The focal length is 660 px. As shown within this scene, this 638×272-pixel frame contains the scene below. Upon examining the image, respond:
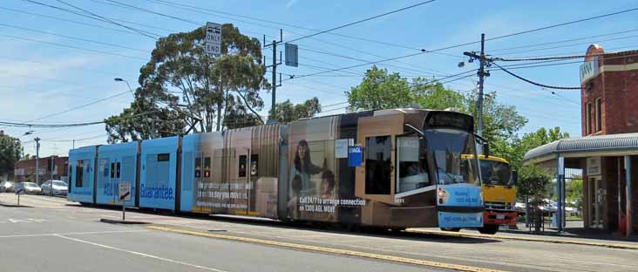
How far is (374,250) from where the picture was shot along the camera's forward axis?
13141 millimetres

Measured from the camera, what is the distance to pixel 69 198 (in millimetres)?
37812

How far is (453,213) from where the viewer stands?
54.2 ft

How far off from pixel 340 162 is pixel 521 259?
7779 millimetres

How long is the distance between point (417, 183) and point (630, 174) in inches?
390

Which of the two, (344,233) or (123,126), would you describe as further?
(123,126)

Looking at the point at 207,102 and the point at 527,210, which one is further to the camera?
the point at 207,102

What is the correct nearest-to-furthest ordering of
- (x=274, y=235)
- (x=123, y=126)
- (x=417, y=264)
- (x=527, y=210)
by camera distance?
1. (x=417, y=264)
2. (x=274, y=235)
3. (x=527, y=210)
4. (x=123, y=126)

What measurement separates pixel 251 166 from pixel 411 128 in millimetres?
7750

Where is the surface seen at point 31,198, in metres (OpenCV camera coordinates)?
(-21.57, 4.68, 49.47)

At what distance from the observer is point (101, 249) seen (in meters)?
13.1

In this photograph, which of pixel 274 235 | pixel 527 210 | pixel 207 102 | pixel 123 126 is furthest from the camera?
pixel 123 126

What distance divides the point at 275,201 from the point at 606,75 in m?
14.8

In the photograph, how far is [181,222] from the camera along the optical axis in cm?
2222

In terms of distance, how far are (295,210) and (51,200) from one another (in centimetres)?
3047

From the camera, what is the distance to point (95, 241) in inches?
590

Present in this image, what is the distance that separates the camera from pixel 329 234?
18062 mm

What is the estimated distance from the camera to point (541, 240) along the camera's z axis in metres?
18.0

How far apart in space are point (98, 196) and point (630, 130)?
2529 centimetres

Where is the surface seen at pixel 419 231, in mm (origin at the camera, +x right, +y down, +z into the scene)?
(3153, 2989, 20625)

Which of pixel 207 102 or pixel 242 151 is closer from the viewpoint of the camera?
pixel 242 151

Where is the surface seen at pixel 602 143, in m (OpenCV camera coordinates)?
(9.73, 0.25, 22.58)

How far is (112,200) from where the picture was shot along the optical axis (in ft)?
107
